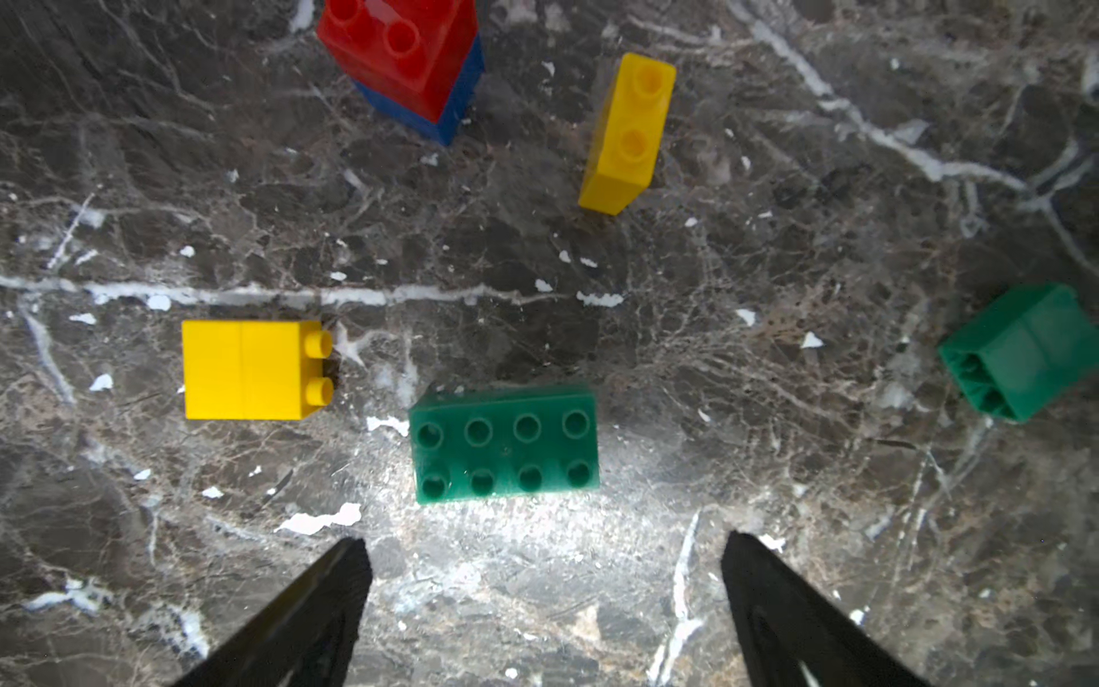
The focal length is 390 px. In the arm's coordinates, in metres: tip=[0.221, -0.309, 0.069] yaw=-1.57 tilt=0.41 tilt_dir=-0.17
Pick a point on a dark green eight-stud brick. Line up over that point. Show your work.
Dark green eight-stud brick: pixel (505, 442)
Where the gripper would land: (532, 488)
Offset right in the picture: about -0.009 m
Offset up in the picture: about 0.014 m
Picture right, in the arm's axes = (cos(yaw), sin(yaw)) = (cos(-1.57), sin(-1.57)) = (0.001, -1.000)
Picture up, in the arm's axes = (-sin(yaw), cos(yaw)) = (1.000, 0.001)
Move = offset right * picture right + offset up * picture up = -0.009 * (0.001, -1.000) + 0.014 * (1.000, 0.001) = (0.014, 0.009) m
Target = tip + move = (0.221, -0.309) + (0.014, 0.009) = (0.235, -0.300) m
Distance to move = sqrt(0.014^2 + 0.009^2) = 0.017 m
Lined up already (within 0.02 m)? 0.017 < 0.02, so yes
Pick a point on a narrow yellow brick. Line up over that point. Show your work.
Narrow yellow brick: pixel (628, 134)
Where the gripper would land: (532, 488)
Offset right in the picture: about 0.025 m
Offset up in the picture: about 0.101 m
Picture right, in the arm's axes = (cos(yaw), sin(yaw)) = (cos(-1.57), sin(-1.57)) = (0.001, -1.000)
Picture up, in the arm's axes = (-sin(yaw), cos(yaw)) = (1.000, 0.001)
Move = offset right * picture right + offset up * picture up = 0.025 * (0.001, -1.000) + 0.101 * (1.000, 0.001) = (0.101, -0.025) m
Target = tip + move = (0.221, -0.309) + (0.101, -0.025) = (0.322, -0.334) m
Distance to move = sqrt(0.101^2 + (-0.025)^2) = 0.104 m
Lined up already (within 0.02 m)? 0.104 >= 0.02, so no
